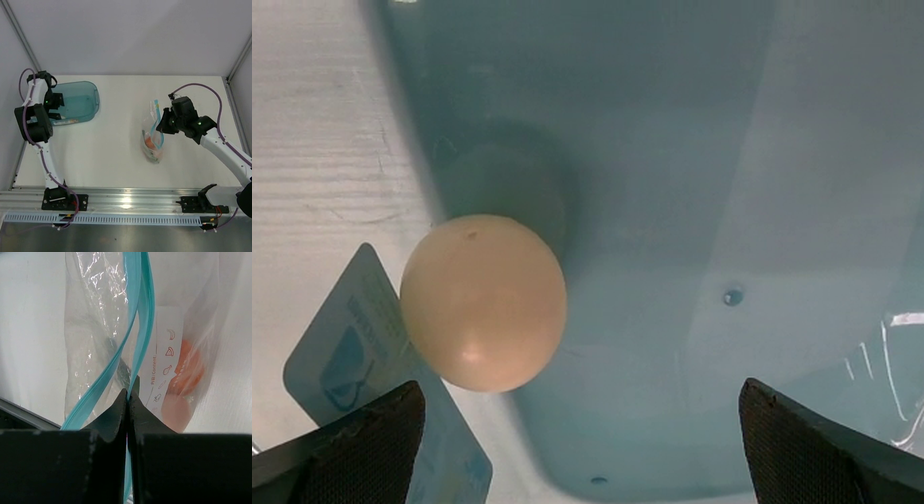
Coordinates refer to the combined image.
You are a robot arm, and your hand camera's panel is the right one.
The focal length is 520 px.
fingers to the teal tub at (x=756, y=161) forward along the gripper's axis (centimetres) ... 5.5
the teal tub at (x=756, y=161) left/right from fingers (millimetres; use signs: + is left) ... -55
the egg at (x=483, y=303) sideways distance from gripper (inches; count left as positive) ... 0.9
